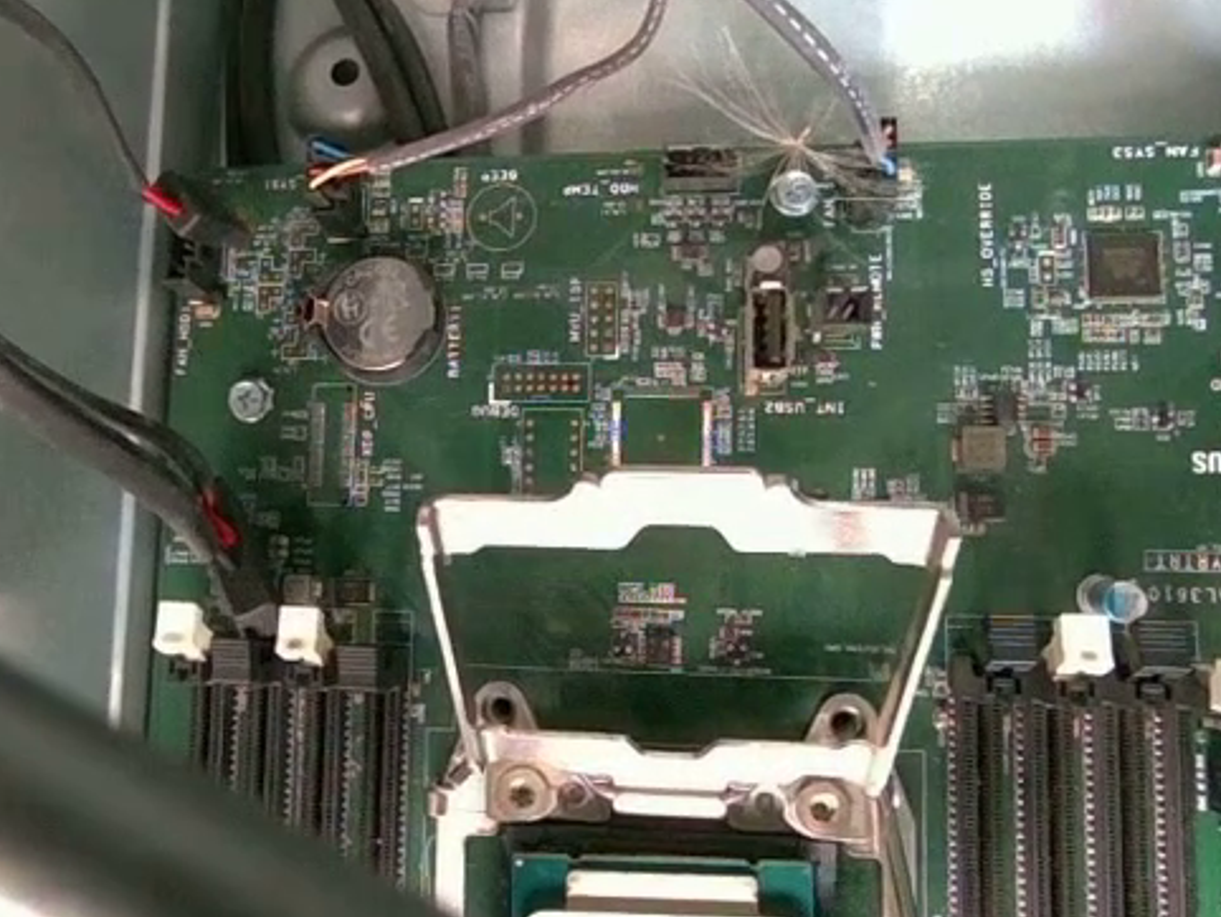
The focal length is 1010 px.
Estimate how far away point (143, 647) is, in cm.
17.5
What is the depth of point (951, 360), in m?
0.162
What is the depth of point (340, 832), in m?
0.166
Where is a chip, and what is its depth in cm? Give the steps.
Pixel: (1123, 257)
Endpoints: (1088, 265), (1161, 265)
Size in pixels = 1161 - 1088 = 73 px
Actual size ≈ 1.1 cm
Depth = focal length × actual size / size in pixels = 1010 × 1.1 / 73 = 15.2 cm
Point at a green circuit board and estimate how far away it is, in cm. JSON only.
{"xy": [1032, 338], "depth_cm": 16.1}
